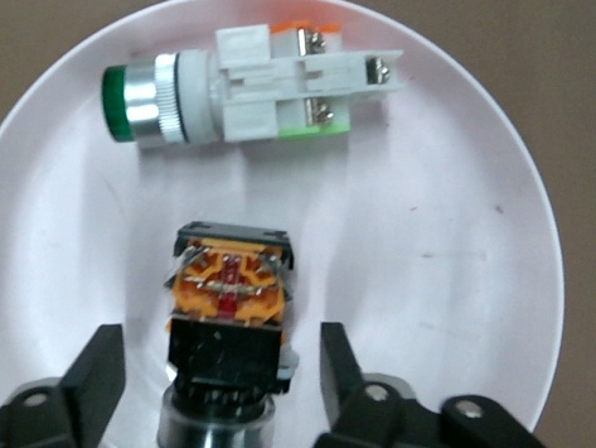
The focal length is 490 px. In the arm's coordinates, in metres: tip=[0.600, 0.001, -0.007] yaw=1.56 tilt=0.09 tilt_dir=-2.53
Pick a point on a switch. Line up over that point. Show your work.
Switch: at (231, 294)
Spot straight below the gripper: (222, 345)
Error right in the picture: about 0.006 m
Error up in the picture: about 0.024 m
Picture right, in the arm's axes = (cos(yaw), sin(yaw)) = (cos(1.56), sin(1.56)) = (0.011, 1.000)
Picture up, in the arm's axes = (-sin(yaw), cos(yaw)) = (-1.000, 0.011)
Move = error right * picture right + error up * picture up = 0.006 * (0.011, 1.000) + 0.024 * (-1.000, 0.011) = (-0.024, 0.006) m
Goal = tip + move = (0.600, 0.001) + (-0.024, 0.006) = (0.576, 0.007) m
Distance to move = sqrt((-0.024)^2 + 0.006^2) = 0.025 m
Already lined up (within 0.02 m)? 0.025 >= 0.02, so no
